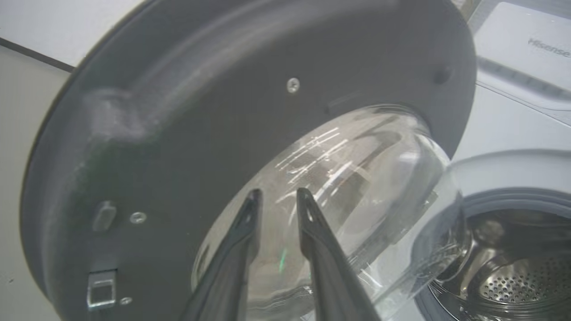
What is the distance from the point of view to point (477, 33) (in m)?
0.32

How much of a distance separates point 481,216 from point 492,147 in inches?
4.73

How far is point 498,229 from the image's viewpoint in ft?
1.16

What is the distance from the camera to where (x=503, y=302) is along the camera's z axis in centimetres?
35.4

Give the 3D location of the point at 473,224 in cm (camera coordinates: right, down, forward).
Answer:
(32.9, 11.8, 36.9)

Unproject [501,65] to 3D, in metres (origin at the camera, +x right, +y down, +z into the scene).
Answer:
(0.318, -0.134, 0.304)

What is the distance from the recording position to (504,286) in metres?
0.36

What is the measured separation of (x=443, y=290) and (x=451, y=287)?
0.01 meters

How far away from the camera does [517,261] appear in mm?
347

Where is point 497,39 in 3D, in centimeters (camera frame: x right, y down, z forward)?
(31.5, -17.4, 30.4)

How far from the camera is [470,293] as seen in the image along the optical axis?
385mm

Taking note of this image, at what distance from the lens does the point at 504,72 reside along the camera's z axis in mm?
303

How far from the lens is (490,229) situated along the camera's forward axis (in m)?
0.36

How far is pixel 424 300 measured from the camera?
1.325 feet
